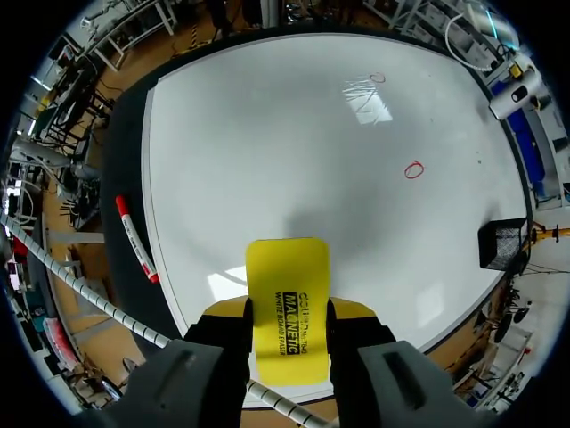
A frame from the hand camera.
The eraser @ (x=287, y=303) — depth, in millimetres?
106 mm.
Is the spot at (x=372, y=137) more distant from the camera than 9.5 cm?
Yes.
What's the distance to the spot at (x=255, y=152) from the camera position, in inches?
8.0 in.
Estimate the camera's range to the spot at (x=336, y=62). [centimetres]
21.8 cm.
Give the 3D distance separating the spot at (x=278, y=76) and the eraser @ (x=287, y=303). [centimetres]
27.9 cm.
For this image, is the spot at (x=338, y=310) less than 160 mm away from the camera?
Yes.
